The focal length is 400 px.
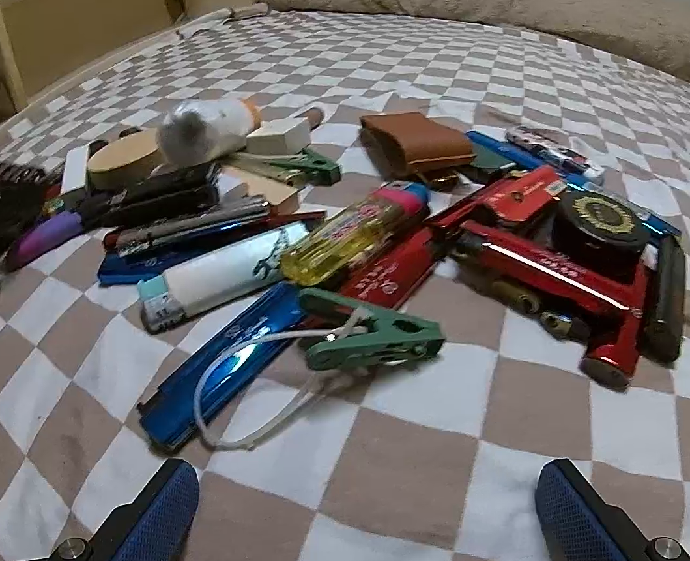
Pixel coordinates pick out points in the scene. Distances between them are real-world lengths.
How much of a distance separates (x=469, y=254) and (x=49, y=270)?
23.2 centimetres

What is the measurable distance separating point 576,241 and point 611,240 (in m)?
0.017

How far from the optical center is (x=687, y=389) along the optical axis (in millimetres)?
115

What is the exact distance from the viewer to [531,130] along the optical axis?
0.274m

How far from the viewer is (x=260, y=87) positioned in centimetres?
42.2

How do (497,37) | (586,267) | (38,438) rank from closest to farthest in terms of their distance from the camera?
(38,438) → (586,267) → (497,37)

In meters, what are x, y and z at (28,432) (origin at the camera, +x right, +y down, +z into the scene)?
(-0.130, 0.054, 0.117)

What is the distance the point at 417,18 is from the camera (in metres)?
0.785

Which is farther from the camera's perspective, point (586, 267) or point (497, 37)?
point (497, 37)

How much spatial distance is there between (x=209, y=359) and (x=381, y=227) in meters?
0.092

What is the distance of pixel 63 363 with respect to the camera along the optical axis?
14.4 cm

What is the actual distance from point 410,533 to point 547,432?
56 mm

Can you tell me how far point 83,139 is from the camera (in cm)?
34.8

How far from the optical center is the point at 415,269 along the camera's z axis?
0.169 m

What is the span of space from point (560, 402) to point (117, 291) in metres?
0.201

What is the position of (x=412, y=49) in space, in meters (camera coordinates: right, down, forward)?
(0.091, -0.349, 0.524)

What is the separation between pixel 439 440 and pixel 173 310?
0.116m

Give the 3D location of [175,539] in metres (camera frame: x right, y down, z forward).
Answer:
(-0.046, 0.066, 0.083)

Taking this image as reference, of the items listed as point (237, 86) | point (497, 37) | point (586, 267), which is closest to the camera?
point (586, 267)

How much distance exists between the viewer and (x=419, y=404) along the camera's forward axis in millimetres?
125

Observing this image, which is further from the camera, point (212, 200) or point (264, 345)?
point (212, 200)

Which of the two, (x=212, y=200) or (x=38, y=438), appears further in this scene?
(x=212, y=200)

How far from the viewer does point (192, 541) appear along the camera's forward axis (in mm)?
92
